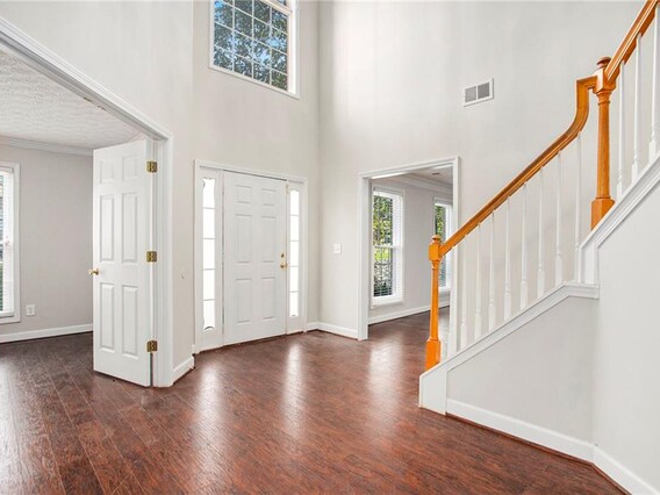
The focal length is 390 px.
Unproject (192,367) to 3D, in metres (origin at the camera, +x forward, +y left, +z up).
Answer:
(3.71, 1.33, -1.16)

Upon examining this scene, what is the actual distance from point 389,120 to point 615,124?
88.8 inches

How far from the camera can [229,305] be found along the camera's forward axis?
4.54 meters

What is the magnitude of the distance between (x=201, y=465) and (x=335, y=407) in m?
1.07

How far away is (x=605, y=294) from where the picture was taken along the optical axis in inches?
80.3

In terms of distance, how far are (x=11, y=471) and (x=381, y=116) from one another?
4.49 metres

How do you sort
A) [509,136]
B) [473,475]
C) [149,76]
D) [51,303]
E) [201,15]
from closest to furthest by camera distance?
[473,475]
[149,76]
[509,136]
[201,15]
[51,303]

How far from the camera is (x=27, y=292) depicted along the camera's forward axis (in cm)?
492

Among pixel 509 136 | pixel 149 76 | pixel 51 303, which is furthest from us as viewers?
pixel 51 303

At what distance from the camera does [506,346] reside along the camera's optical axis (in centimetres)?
242

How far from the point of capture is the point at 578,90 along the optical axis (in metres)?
2.24

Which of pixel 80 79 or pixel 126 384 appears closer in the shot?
pixel 80 79

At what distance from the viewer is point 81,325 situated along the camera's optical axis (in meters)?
5.30

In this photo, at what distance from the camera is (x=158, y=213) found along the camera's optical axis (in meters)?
3.21

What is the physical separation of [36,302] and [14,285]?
13.0 inches

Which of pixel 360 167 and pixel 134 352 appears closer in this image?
pixel 134 352

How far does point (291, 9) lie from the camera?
17.2 ft

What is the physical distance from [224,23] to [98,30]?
266cm

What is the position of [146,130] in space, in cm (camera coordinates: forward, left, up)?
(303, 145, 92)

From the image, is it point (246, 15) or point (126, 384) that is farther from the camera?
point (246, 15)

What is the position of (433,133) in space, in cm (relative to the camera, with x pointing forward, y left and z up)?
(416, -112, 123)

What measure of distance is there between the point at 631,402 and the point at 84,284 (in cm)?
601

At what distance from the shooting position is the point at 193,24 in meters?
4.11
